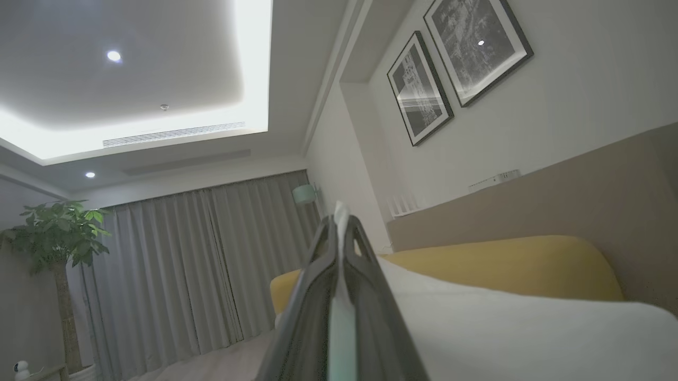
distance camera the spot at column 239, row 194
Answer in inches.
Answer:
145.1
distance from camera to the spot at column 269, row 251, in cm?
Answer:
359.4
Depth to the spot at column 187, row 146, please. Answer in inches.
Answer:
118.9
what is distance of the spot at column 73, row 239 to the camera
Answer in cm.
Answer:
232.5
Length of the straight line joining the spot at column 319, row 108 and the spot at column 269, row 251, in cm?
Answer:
202.4
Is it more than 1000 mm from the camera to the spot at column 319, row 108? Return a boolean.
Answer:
True
